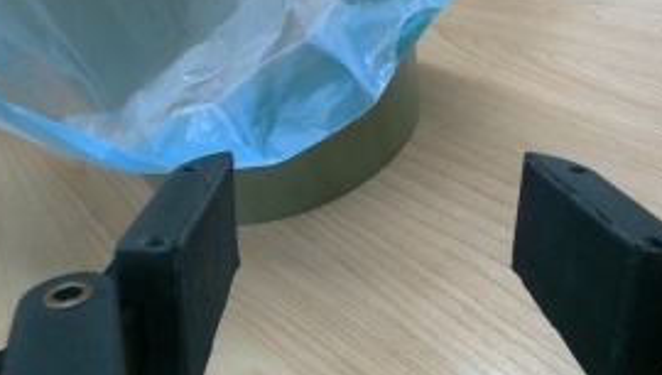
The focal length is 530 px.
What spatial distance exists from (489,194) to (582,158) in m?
0.045

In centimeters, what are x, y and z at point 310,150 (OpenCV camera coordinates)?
(-0.9, -1.6, 23.6)

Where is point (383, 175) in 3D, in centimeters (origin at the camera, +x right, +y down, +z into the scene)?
(2.6, -0.6, 26.0)

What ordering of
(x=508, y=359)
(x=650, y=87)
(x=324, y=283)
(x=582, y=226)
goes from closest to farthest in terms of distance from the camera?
(x=582, y=226) → (x=508, y=359) → (x=324, y=283) → (x=650, y=87)

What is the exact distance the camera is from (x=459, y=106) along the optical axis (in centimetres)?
28.8

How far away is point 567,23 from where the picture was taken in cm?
32.5

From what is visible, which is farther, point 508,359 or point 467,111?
point 467,111

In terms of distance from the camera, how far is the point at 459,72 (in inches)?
12.34

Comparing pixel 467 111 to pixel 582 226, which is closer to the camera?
pixel 582 226

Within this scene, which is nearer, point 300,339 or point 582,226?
point 582,226

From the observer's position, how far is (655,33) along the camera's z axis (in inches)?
11.54

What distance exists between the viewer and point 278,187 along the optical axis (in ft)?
0.801

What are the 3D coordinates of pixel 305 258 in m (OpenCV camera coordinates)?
(-0.011, 0.030, 0.232)

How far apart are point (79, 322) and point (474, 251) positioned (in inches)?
6.78

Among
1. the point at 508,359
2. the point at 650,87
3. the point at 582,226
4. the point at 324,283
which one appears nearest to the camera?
the point at 582,226

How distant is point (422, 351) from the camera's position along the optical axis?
18.5 centimetres

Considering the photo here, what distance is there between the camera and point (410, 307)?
0.656 feet

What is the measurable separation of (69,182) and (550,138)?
28.1 cm

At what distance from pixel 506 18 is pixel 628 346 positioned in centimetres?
31.6

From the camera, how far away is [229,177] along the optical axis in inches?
3.94

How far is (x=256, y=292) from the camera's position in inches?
8.87

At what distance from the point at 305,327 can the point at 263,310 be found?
0.021m
